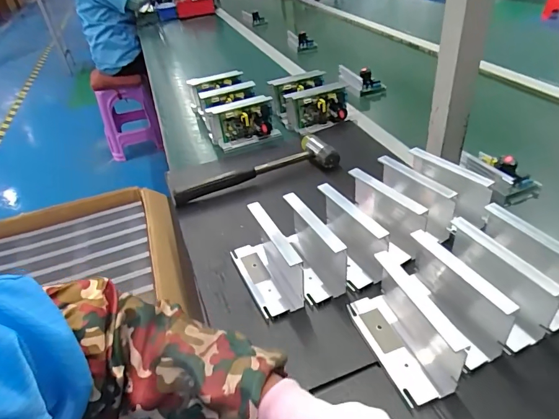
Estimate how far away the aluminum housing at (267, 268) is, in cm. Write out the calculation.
Edges: (247, 205), (303, 307)
Actual size across the line of sight ≈ 14.7 cm
Size in the image = √((303 - 247)² + (307 - 205)²) = 116 px
Focal length ≈ 400 px
Depth = focal length × actual size / size in the image = 400 × 14.7 / 116 = 50.7 cm
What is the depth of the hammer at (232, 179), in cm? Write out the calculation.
Edges: (173, 193), (338, 152)
Actual size across the line of sight ≈ 30.4 cm
Size in the image = √((338 - 173)² + (193 - 152)²) = 170 px
Depth = focal length × actual size / size in the image = 400 × 30.4 / 170 = 71.5 cm
